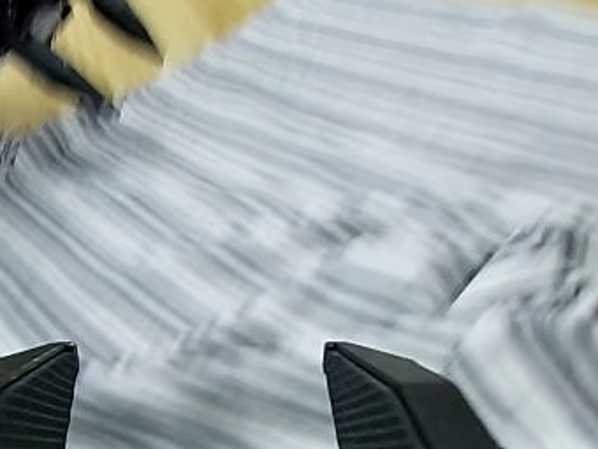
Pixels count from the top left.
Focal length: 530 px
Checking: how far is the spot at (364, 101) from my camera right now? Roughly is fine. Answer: Roughly 32 cm
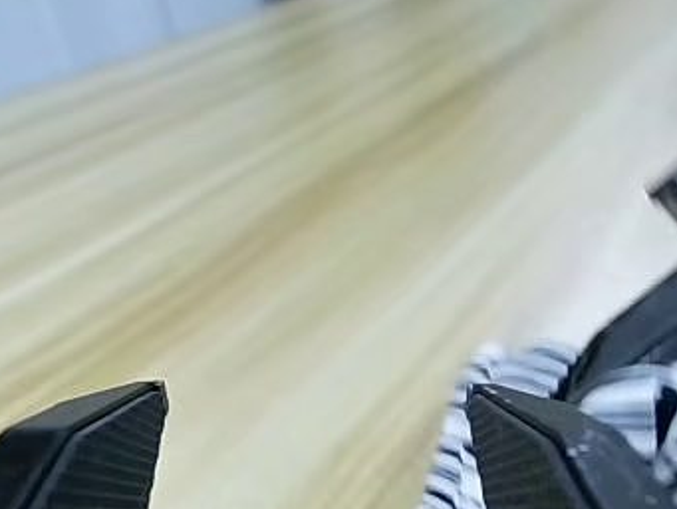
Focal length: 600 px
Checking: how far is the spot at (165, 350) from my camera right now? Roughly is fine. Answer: Roughly 26 cm
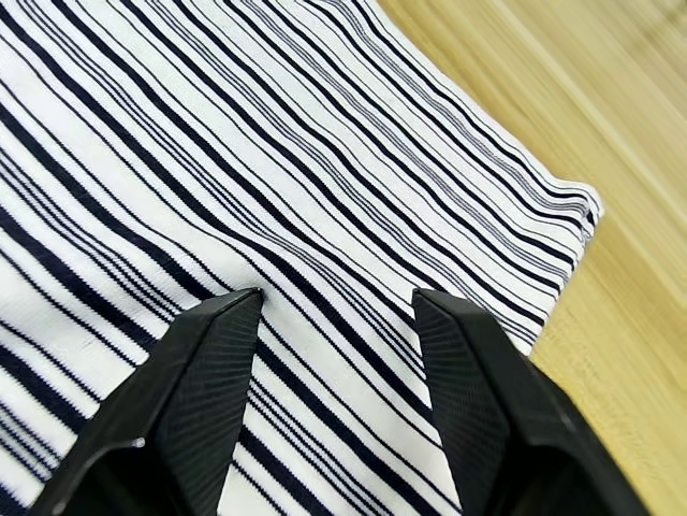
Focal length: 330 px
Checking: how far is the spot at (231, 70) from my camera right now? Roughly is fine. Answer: Roughly 13 cm
